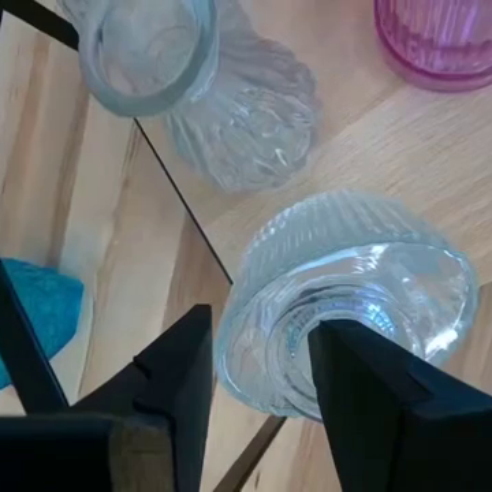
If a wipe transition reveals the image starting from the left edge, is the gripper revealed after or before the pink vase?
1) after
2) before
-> 2) before
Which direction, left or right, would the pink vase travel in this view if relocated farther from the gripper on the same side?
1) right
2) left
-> 1) right
